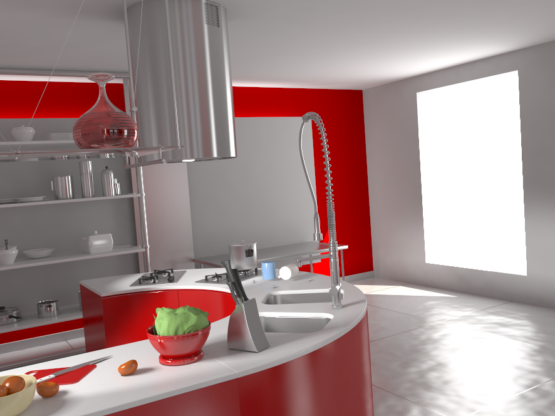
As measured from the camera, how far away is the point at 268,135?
6.51 meters

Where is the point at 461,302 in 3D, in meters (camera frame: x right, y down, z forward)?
(2.00, 1.02, 6.01)

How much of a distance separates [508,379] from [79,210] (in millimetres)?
4032

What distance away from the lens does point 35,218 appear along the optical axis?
522 centimetres

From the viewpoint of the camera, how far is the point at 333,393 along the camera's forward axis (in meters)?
2.14

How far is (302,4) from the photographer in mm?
3577

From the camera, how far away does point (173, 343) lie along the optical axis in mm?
1893

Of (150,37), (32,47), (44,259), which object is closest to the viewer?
(150,37)

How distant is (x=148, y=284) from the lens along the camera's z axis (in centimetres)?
351

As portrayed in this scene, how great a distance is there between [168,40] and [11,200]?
3684 millimetres

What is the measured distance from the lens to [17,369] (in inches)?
79.6

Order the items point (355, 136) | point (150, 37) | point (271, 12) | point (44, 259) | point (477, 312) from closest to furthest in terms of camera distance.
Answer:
point (150, 37), point (271, 12), point (44, 259), point (477, 312), point (355, 136)

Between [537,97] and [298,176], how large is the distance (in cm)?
274

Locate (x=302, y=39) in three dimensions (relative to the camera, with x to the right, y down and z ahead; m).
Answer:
(0.21, -1.37, 4.51)

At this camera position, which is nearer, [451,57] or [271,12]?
[271,12]

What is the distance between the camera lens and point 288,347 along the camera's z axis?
6.70ft

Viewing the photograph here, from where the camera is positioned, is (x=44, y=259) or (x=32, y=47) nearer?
(x=32, y=47)

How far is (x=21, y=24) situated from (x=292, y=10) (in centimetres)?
176

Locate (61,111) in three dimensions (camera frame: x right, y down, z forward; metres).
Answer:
(-2.17, -0.97, 5.61)

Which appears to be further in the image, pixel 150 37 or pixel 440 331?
pixel 440 331

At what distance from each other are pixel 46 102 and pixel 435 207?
4.63 metres

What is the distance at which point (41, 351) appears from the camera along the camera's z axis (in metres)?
5.31

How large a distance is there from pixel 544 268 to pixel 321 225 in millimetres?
2759
